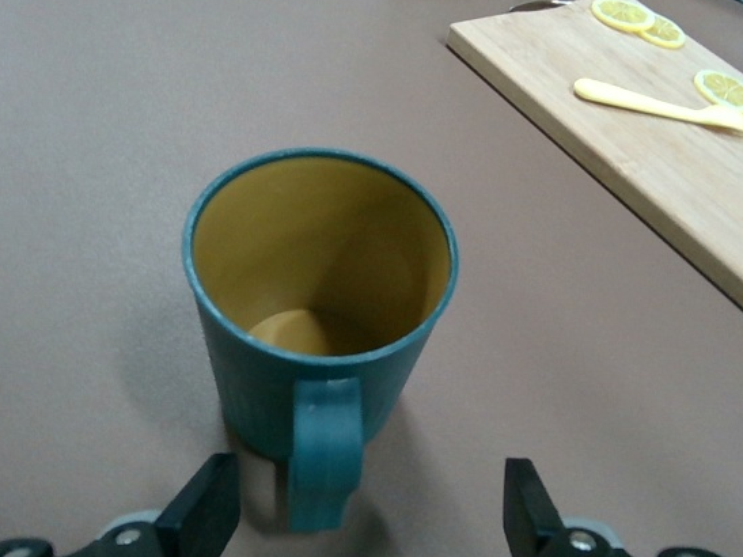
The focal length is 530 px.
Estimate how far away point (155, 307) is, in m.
0.242
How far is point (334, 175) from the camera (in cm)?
18.8
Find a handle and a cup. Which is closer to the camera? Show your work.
Handle: at (326, 423), depth ≈ 13.7 cm
Cup: at (321, 256), depth ≈ 22.5 cm
Comparison: 13.7 < 22.5
Closer: handle
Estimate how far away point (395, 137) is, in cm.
34.7
